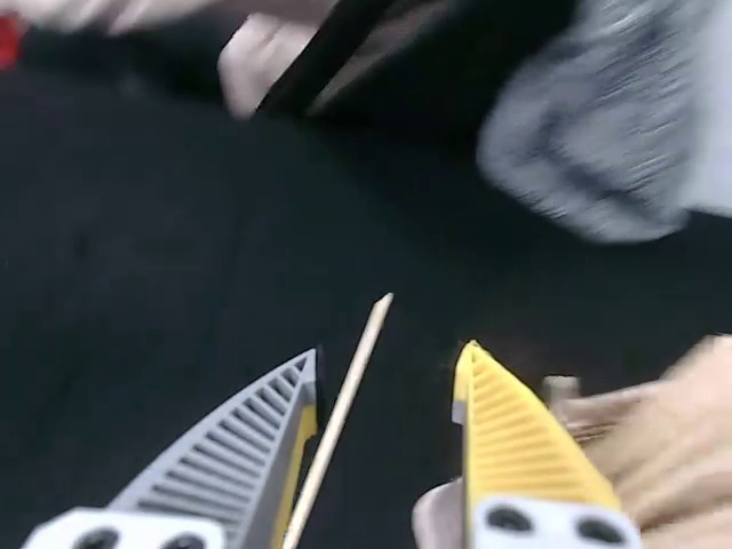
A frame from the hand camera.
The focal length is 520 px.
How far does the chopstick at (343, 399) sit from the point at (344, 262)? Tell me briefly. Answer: I get 10.2 centimetres.
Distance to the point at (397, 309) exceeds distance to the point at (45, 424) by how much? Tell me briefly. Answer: About 7.2 centimetres further away.
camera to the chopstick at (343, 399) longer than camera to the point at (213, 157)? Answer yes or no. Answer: No
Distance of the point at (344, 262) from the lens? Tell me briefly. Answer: Approximately 38.2 centimetres.
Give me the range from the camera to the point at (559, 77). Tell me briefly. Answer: The point at (559, 77) sits about 40.7 centimetres away.
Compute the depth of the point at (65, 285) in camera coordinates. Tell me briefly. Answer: Somewhere near 34.1 centimetres.
